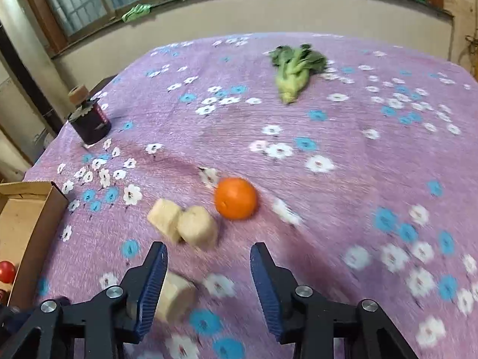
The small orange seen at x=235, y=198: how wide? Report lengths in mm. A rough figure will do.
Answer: roughly 33 mm
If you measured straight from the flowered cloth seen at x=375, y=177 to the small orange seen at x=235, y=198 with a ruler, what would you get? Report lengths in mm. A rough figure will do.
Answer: roughly 133 mm
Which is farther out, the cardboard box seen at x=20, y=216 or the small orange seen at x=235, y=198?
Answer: the cardboard box
